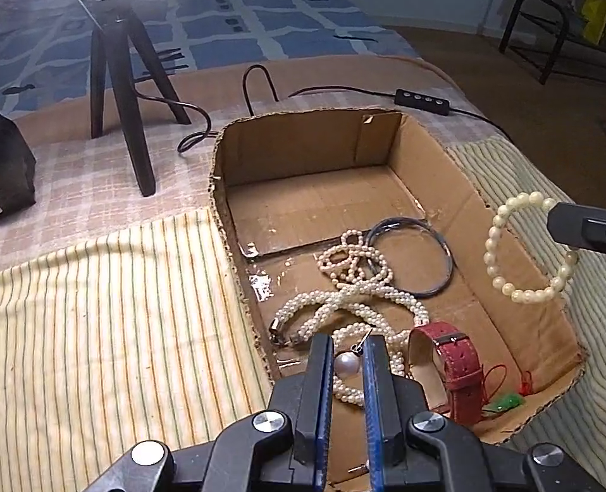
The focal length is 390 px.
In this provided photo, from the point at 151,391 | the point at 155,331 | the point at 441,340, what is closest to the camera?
the point at 441,340

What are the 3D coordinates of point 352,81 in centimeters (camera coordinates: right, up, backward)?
(6.2, 21.9, -48.4)

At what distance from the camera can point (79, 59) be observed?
0.544m

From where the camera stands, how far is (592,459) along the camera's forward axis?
188 mm

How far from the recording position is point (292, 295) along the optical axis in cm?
26.6

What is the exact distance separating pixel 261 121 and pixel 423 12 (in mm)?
1822

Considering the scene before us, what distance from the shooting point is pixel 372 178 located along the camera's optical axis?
1.131ft

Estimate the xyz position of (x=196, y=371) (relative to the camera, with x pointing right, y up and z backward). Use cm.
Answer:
(-6.8, -7.8, -23.0)

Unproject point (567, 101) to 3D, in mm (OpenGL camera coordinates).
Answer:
(1153, 653, -1354)

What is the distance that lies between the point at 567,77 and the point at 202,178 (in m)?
2.083

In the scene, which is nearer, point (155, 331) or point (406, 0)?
point (155, 331)

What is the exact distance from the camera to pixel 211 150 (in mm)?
371

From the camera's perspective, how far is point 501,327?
251 millimetres

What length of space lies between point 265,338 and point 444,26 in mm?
2037

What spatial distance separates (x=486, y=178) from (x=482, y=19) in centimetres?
193.9

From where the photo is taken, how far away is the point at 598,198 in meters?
0.926

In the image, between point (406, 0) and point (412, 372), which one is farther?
point (406, 0)

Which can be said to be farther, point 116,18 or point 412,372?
point 116,18

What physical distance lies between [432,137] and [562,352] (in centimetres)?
19.3

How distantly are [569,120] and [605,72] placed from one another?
1.278 m

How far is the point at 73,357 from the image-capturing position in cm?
22.5

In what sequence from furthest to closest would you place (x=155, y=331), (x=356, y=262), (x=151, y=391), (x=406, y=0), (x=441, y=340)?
(x=406, y=0)
(x=356, y=262)
(x=155, y=331)
(x=151, y=391)
(x=441, y=340)

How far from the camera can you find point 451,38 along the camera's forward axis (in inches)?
64.07
